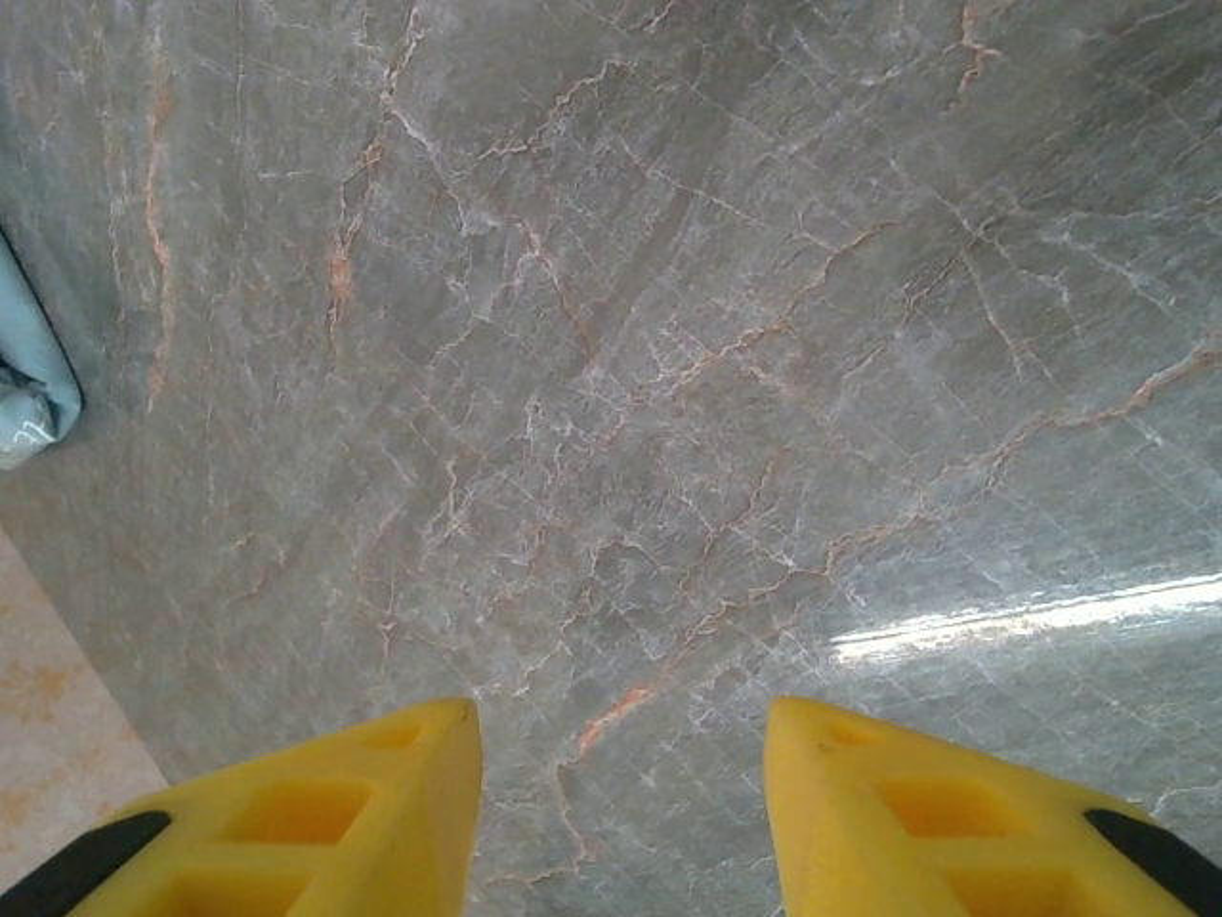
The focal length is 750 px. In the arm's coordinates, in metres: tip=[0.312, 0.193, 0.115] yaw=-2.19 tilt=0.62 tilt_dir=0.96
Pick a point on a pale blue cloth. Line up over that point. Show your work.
Pale blue cloth: at (41, 392)
Where the gripper would land: (877, 451)
Gap right in the image ≈ -0.416 m
Gap up in the image ≈ -0.069 m (measured parallel to the ground, though from here the point appears above the landing spot)
Image right, in the arm's axes = (cos(yaw), sin(yaw)) = (cos(-2.19), sin(-2.19)) = (-0.580, -0.814)
Image up, in the arm's axes = (-sin(yaw), cos(yaw)) = (0.814, -0.580)
Move = gap right × image right + gap up × image up = -0.416 × (-0.580, -0.814) + (-0.069) × (0.814, -0.580) = (0.185, 0.379) m
Goal = tip + move = (0.312, 0.193) + (0.185, 0.379) = (0.497, 0.572) m
Length of the move = √(0.185² + 0.379²) = 0.422 m
Lined up before moving (within 0.02 m)? 0.422 ≥ 0.02, so no
